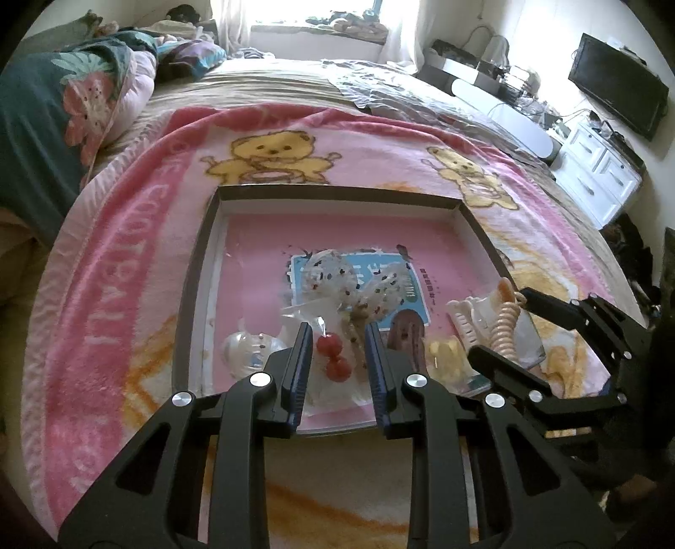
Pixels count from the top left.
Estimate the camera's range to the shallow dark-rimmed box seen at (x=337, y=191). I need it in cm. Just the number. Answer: 27.8
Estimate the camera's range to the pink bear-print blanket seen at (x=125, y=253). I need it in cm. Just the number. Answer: 21.1
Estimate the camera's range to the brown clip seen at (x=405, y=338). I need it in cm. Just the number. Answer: 20.8
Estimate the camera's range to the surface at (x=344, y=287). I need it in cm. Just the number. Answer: 19.3
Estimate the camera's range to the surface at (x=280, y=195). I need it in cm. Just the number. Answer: 26.5
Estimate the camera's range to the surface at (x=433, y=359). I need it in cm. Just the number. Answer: 16.5
